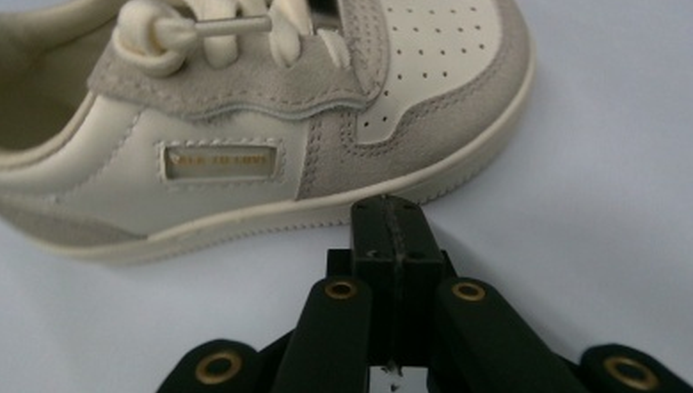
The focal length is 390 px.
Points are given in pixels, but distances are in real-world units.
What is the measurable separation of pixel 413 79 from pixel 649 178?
0.079 m

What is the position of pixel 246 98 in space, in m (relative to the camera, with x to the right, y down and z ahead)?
(-0.027, -0.027, 0.105)

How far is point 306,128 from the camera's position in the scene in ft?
0.372

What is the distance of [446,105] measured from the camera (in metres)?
0.120

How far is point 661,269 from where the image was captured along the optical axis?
108 mm

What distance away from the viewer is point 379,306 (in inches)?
3.03

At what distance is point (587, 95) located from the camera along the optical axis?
13.0 cm

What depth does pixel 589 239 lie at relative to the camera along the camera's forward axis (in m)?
0.114

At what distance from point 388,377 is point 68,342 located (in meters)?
0.104

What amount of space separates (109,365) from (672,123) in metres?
0.190

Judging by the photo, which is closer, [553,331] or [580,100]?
[553,331]

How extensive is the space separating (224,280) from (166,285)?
0.021 meters

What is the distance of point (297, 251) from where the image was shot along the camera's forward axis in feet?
0.342

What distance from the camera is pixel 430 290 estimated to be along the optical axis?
0.076 m

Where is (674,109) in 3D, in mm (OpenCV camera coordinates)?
(105, -28, 123)

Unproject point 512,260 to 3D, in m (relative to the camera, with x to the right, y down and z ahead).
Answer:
(0.049, 0.019, 0.114)

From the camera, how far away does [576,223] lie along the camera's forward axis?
117 mm

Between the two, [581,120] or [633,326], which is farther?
[581,120]

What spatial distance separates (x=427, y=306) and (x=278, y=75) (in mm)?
72

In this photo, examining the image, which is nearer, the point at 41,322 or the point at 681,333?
the point at 681,333

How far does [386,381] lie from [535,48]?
12.5 cm
